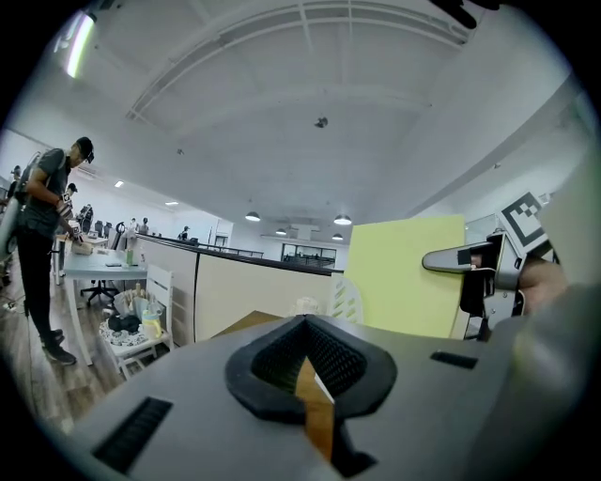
Which is the closer of the two, point (224, 207) or point (349, 133)? -> point (349, 133)
Judging by depth only, is point (373, 162) nearer to the viewer than point (242, 289)? Answer yes or no. -> no
is point (177, 179) closer than 6 meters to the camera
Answer yes or no. -> yes
How long would a straight line from point (242, 289) to point (349, 133) be? -> 3.08 meters
Point (287, 247) and point (191, 134): which is further from the camera? -> point (287, 247)
Let me check the distance from point (177, 179) to point (287, 247). -> 5.28 meters
Please give distance of point (373, 162) from point (224, 207). -> 5.34 meters
